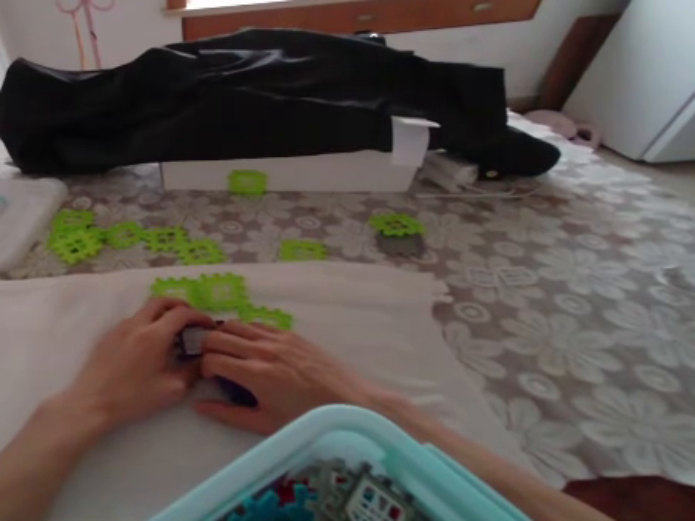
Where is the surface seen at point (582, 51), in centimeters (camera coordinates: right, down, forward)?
(102.5, -128.5, 264.2)

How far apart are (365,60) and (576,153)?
424 millimetres

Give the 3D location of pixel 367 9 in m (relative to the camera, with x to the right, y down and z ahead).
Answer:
(0.108, -1.343, 1.995)

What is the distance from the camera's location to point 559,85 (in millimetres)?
2805

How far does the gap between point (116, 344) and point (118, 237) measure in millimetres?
243

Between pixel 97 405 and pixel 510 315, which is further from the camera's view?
pixel 510 315

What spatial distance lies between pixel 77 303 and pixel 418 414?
0.331m

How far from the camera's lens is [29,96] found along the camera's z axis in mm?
563

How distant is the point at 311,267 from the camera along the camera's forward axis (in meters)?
0.607

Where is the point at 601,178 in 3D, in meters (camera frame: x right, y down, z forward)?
(0.340, -0.166, 0.879)

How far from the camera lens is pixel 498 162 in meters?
0.738

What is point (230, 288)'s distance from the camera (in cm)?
54.2

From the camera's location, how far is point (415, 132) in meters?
0.634

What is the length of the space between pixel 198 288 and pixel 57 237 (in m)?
0.216

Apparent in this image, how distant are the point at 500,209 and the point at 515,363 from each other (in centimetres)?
29.9

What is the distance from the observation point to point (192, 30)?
1699 millimetres

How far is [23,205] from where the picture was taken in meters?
0.588

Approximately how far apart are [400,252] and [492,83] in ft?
1.010

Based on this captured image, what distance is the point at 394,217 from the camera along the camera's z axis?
708 mm
